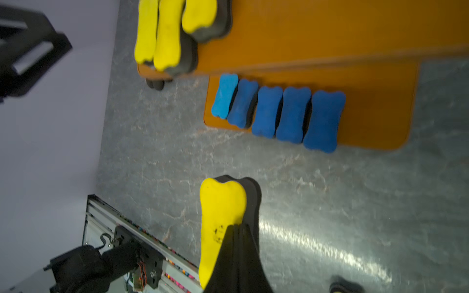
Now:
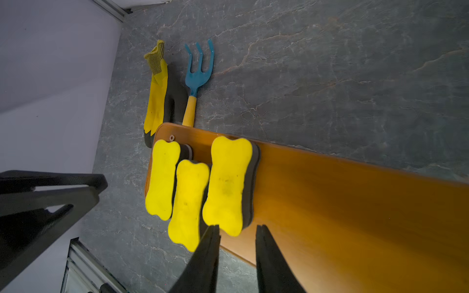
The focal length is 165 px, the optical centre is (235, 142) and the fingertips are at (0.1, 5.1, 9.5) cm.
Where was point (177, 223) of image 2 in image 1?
[161, 48]
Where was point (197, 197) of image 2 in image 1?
[177, 14]
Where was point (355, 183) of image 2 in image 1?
out of view
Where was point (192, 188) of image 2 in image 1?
[173, 9]
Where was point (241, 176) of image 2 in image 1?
out of view
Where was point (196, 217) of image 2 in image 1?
[176, 32]
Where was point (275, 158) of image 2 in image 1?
out of view
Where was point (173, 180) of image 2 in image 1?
[156, 19]
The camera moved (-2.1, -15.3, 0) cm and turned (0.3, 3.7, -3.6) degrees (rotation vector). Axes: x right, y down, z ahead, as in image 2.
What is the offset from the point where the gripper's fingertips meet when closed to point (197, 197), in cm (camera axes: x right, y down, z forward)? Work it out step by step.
In image 1: (177, 14)
Lens distortion: small
Corrected for the turn = (177, 14) rotated by (-0.3, -3.7, 3.6) degrees = (173, 9)
Disparity in y = 9 - 197 = -188 px
Pixels from centre = 9 - 142 = -133 px
Depth = (focal length · move down - pixels from centre · move ahead) / disparity = (165 · (-15.3) - (-133) · 0) / (-188) = (-2524.5 - 0) / (-188) = -2524.5 / (-188) = 13.4 cm
Right of the camera ≈ -3.1 cm
Down from the camera ≈ 4.2 cm
Offset = (right, down, depth) - fingertips = (-3.1, 4.2, 13.4) - (0.1, 5.1, 9.5) = (-3.2, -0.9, 3.9) cm
Between the fingers? no
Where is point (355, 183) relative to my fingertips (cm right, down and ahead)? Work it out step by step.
In image 1: out of view, so can't triangulate
Estimated depth ≈ 11.3 cm
Right of the camera ≈ 8.2 cm
Down from the camera ≈ 2.6 cm
Offset = (right, down, depth) - fingertips = (8.2, 2.6, 11.3) - (0.1, 5.1, 9.5) = (8.1, -2.5, 1.8) cm
Between the fingers? no
